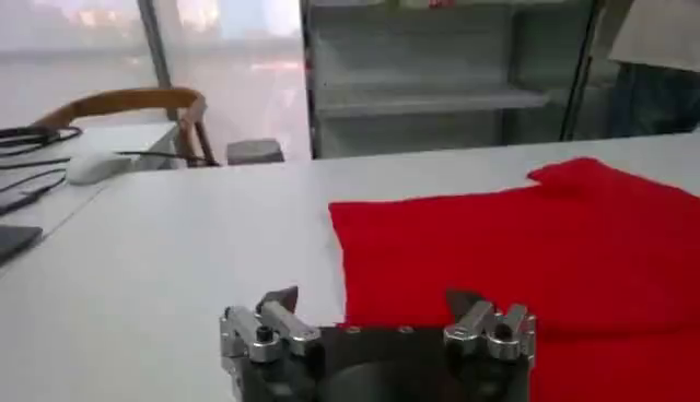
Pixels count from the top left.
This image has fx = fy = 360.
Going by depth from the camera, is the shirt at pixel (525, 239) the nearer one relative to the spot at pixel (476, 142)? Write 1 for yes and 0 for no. 1
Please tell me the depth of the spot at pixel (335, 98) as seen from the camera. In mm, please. About 1395 millimetres.
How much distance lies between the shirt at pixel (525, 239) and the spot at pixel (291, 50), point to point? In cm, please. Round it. Approximately 159 centimetres.
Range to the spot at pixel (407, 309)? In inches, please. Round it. Maybe 12 inches.
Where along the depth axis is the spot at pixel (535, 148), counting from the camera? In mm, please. I'd estimate 681 millimetres.
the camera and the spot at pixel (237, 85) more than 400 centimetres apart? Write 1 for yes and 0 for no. 0
